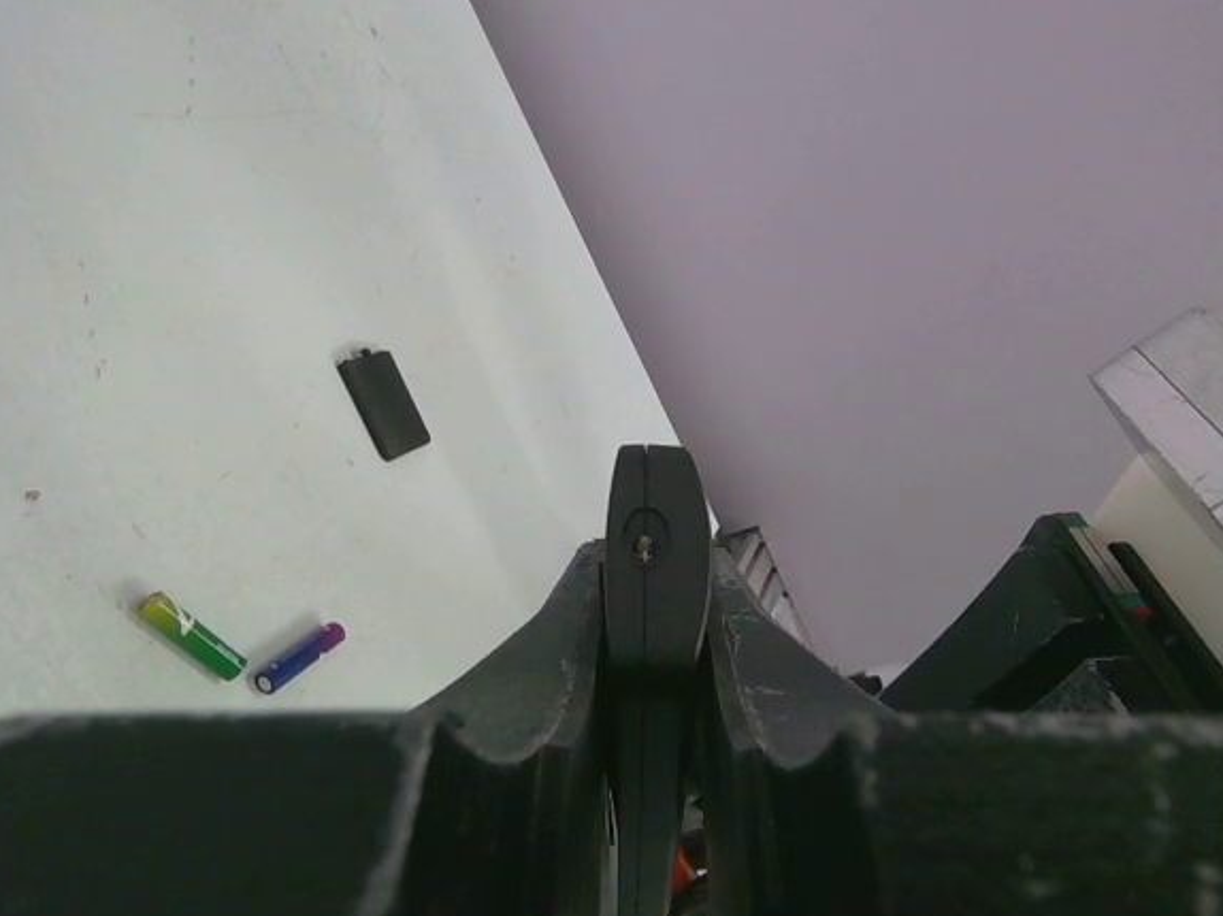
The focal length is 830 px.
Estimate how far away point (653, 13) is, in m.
0.72
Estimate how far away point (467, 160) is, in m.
0.61
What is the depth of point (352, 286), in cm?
45.6
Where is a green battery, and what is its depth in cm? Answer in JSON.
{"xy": [160, 612], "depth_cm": 29.8}
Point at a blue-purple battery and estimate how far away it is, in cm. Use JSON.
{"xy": [322, 640], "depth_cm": 35.3}
